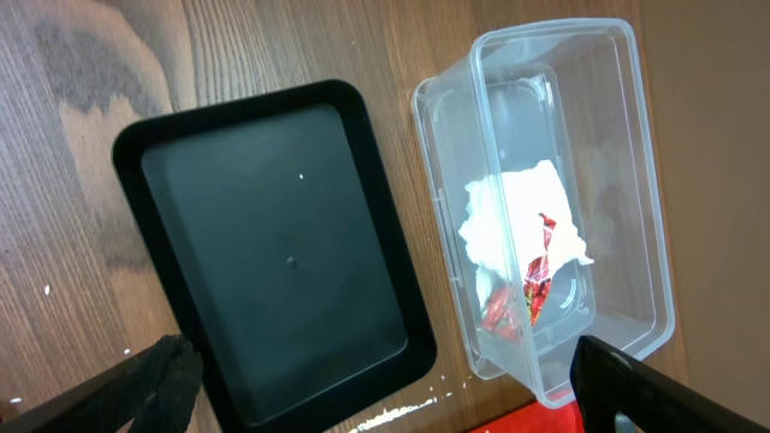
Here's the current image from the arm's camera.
The empty black tray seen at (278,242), left or right of the fingertips, and how much (centimetres)?

9.1 centimeters to the left

how far ahead along the gripper direction is the empty black tray
Report lengths in centimetres.

22.0 centimeters

